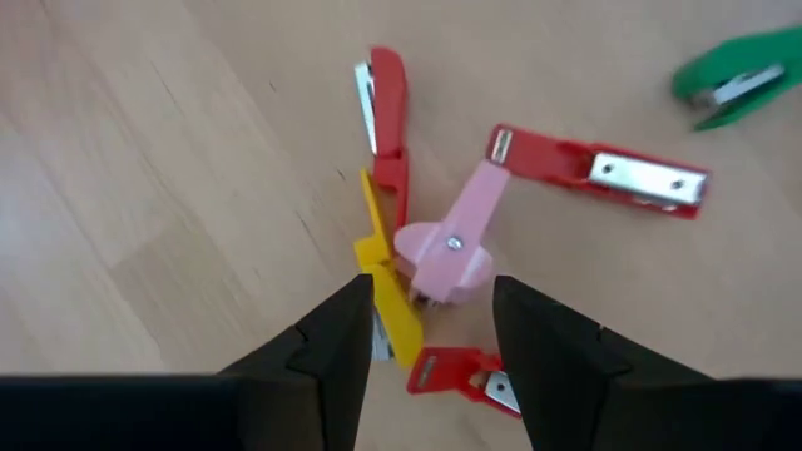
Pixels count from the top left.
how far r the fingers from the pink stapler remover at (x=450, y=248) Approx. 0.016 meters
